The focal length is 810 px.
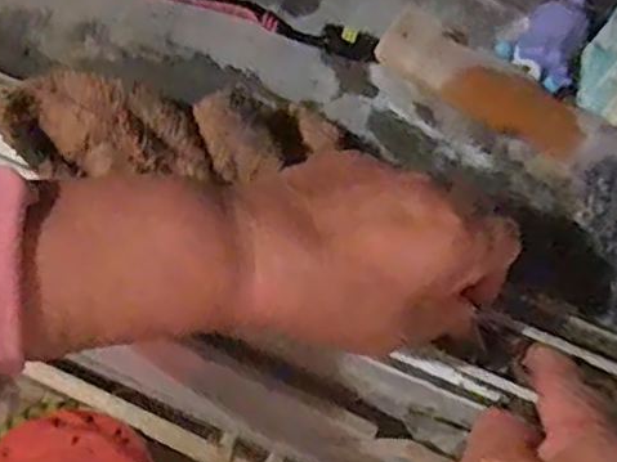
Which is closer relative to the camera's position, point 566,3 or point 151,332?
point 151,332

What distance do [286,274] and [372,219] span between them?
0.042 meters

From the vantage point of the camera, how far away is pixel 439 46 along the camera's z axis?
1.611 feet

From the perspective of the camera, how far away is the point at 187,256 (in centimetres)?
30.4

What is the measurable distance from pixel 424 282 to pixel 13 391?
1.024 meters

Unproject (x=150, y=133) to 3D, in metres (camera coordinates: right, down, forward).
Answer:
(-0.078, -0.048, 0.387)

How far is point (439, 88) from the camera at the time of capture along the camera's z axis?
48.9 centimetres

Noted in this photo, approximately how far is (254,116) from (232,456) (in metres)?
0.684

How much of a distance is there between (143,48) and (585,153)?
9.75 inches

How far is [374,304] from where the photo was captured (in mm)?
333

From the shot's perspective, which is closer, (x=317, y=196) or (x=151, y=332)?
(x=151, y=332)

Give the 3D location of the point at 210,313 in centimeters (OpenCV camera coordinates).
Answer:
(-3.9, 3.2, 30.9)

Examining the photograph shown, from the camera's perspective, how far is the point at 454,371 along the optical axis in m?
0.424

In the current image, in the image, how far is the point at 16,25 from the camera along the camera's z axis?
1.446 ft

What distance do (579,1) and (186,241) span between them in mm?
306

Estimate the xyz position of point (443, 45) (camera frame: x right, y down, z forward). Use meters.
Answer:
(0.073, -0.107, 0.492)

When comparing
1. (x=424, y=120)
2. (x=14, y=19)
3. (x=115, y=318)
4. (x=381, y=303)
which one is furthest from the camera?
(x=424, y=120)

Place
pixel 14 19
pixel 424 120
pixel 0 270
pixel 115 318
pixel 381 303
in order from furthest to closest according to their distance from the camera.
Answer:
pixel 424 120 → pixel 14 19 → pixel 381 303 → pixel 115 318 → pixel 0 270

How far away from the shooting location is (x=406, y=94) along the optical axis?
0.484 metres

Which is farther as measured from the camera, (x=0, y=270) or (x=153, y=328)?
(x=153, y=328)

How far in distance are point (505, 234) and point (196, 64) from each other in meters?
0.201

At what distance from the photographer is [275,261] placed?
319 millimetres

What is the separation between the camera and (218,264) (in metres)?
0.310
